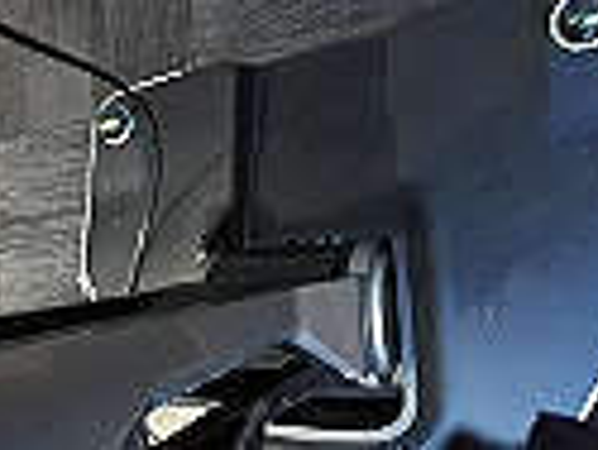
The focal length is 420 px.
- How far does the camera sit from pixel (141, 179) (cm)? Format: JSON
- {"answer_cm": 55.7}
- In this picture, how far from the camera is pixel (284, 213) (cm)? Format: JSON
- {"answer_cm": 49.0}
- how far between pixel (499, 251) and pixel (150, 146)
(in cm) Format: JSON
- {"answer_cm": 44.0}
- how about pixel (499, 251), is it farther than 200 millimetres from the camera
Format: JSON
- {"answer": true}
